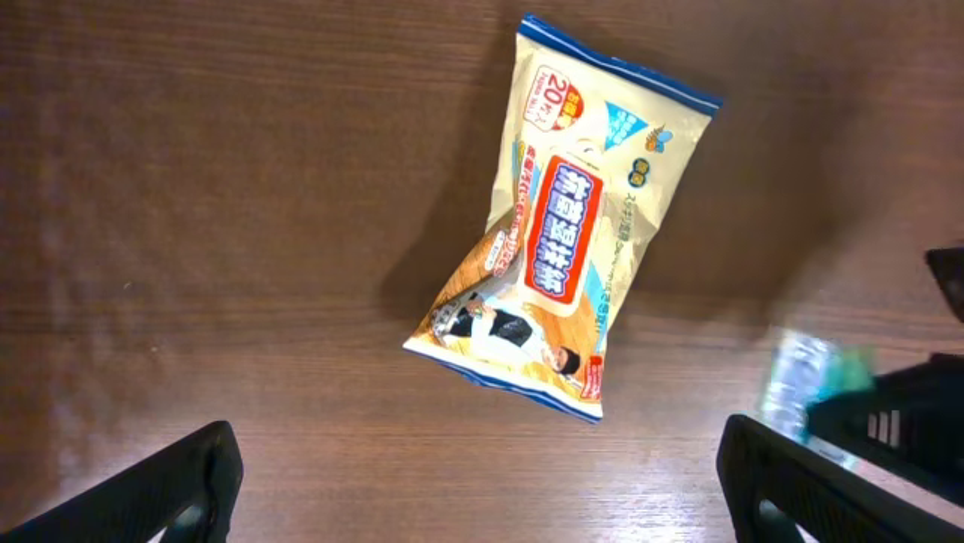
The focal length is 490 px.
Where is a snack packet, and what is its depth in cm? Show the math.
Pixel: (607, 122)
Endpoints: (497, 386), (621, 61)
Size in pixels = √((621 − 497)² + (386 − 61)²) = 348 px
True size ≈ 21.9 cm
Depth = focal length × true size / size in pixels = 490 × 21.9 / 348 = 30.8 cm
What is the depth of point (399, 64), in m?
0.314
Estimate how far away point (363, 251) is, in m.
0.323
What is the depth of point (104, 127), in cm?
30.3
